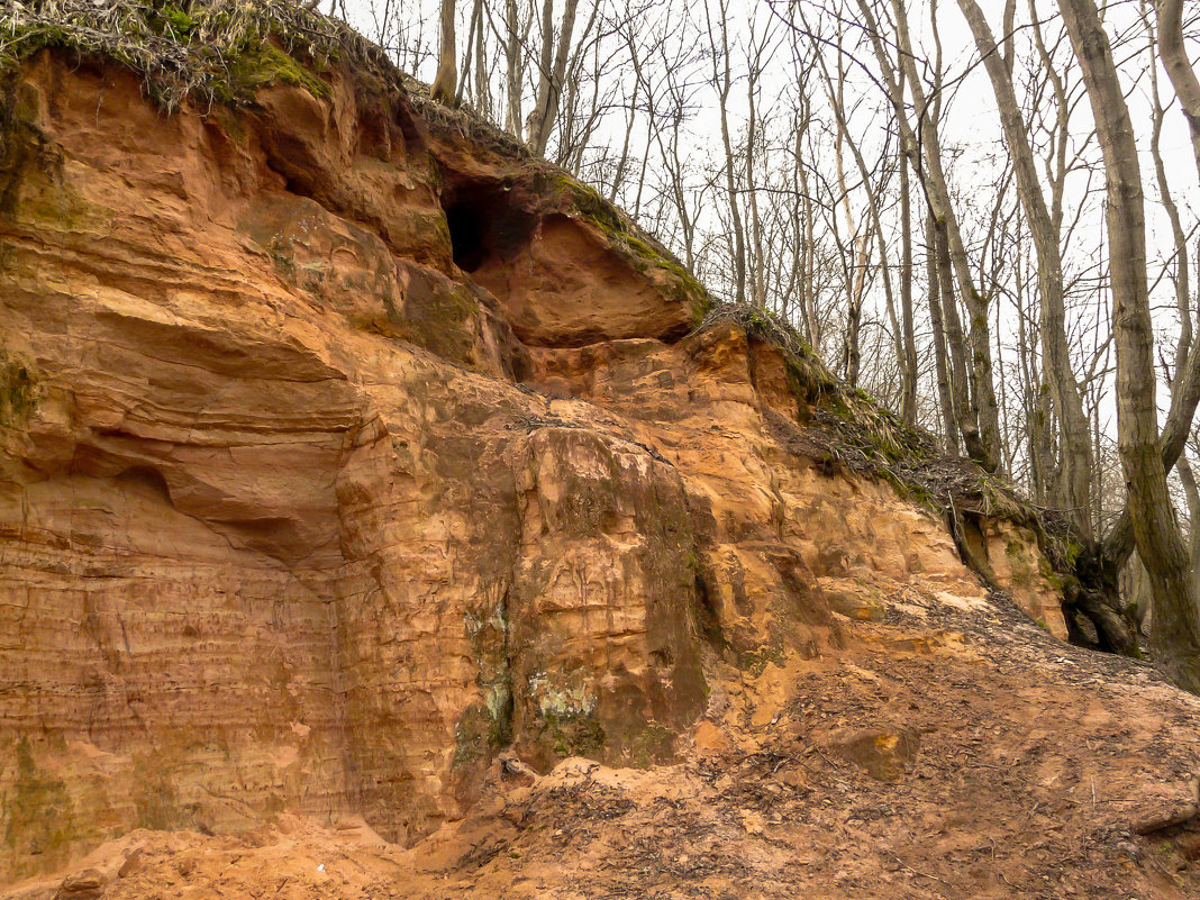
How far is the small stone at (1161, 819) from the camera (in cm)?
430.9
